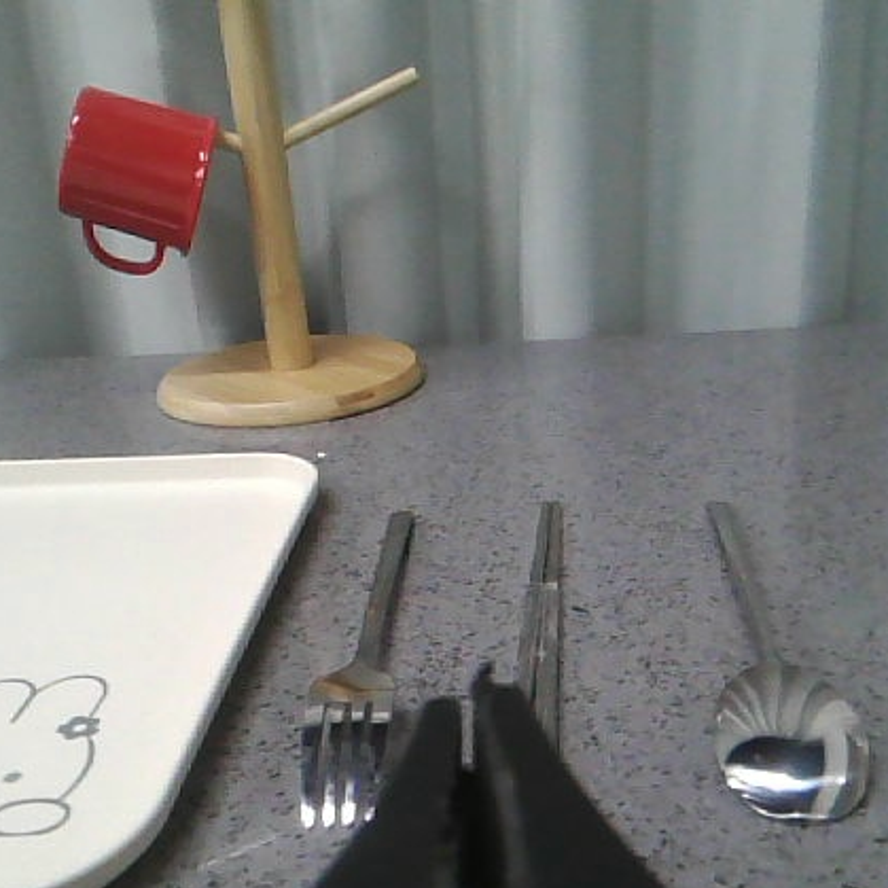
(1) remaining fingertip advance to the spoon at pixel column 780, row 732? Report lengths in centimetres.
Solution: 13.0 centimeters.
(2) left or right for the spoon at pixel column 780, row 732
Solution: Right.
